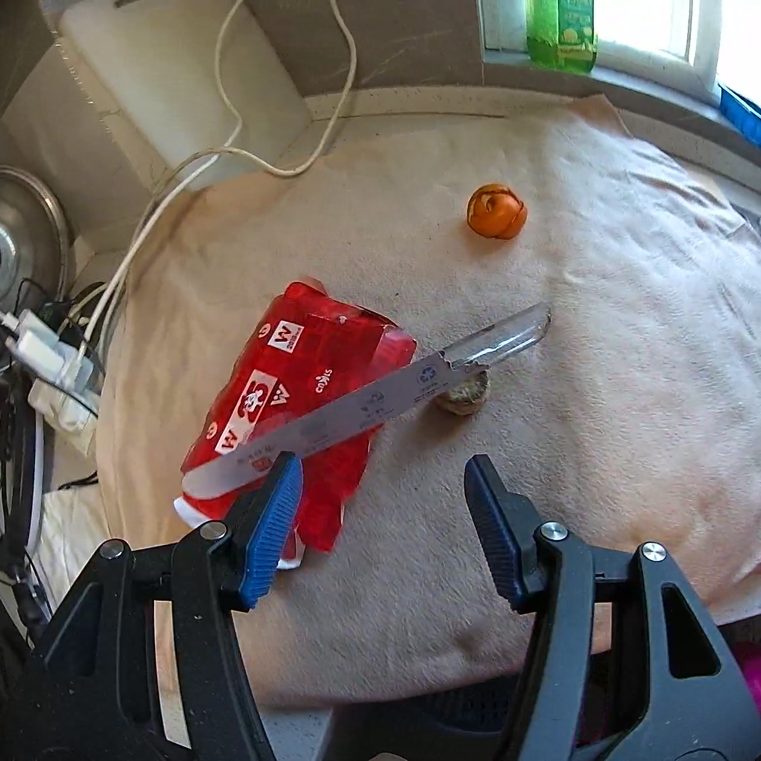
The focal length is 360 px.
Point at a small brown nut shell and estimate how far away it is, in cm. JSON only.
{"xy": [462, 396], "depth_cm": 19.6}
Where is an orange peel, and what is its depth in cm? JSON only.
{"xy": [497, 212], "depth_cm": 25.0}
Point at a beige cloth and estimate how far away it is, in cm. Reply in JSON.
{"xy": [613, 380], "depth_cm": 18.6}
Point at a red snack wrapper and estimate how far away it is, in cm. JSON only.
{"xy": [291, 403], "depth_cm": 19.5}
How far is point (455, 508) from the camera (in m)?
0.181
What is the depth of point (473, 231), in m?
0.276
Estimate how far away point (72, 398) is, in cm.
22.6
